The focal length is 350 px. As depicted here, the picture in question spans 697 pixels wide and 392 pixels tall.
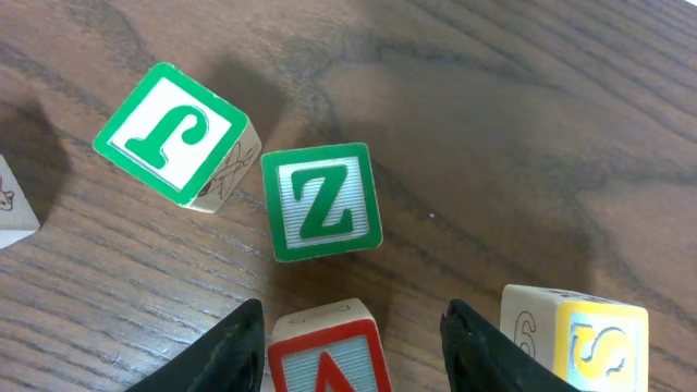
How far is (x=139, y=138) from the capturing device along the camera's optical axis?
92 millimetres

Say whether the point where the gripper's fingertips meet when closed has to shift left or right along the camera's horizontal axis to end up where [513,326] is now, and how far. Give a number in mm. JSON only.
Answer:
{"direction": "right", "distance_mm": 56}

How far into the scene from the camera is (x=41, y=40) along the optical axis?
121 mm

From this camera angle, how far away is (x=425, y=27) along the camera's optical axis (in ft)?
0.46

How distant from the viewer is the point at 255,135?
0.353 ft

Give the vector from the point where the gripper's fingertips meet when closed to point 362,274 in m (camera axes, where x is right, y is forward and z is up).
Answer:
(0.005, 0.030, 0.006)

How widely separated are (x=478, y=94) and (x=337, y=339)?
0.10 meters

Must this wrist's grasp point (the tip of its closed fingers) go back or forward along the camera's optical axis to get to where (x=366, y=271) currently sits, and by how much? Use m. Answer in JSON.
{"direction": "forward", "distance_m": 0.030}

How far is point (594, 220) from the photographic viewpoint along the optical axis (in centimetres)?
13.8

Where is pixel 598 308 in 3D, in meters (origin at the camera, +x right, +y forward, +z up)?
(0.072, 0.102, -0.033)

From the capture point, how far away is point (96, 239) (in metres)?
0.12

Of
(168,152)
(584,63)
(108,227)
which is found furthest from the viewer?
(584,63)

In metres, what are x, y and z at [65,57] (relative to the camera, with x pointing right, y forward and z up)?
(-0.099, 0.121, 0.048)

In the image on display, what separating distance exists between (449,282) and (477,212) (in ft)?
0.09

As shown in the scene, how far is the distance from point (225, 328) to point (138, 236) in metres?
0.06

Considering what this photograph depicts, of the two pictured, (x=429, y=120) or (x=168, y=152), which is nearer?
(x=168, y=152)

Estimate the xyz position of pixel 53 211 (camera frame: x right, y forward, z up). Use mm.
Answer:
(-98, 115, -5)

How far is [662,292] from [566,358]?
74 mm

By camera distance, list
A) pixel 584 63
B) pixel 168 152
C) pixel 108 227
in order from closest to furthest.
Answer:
pixel 168 152, pixel 108 227, pixel 584 63

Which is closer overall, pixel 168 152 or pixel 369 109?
pixel 168 152

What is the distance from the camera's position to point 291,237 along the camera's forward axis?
0.307ft

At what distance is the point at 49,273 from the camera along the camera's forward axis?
4.45 inches

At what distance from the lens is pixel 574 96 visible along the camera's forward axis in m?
0.14

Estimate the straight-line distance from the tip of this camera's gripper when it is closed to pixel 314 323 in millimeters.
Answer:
10

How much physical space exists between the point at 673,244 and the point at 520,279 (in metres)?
0.07

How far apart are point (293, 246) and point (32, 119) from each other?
10.3 cm

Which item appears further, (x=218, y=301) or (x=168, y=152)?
(x=218, y=301)
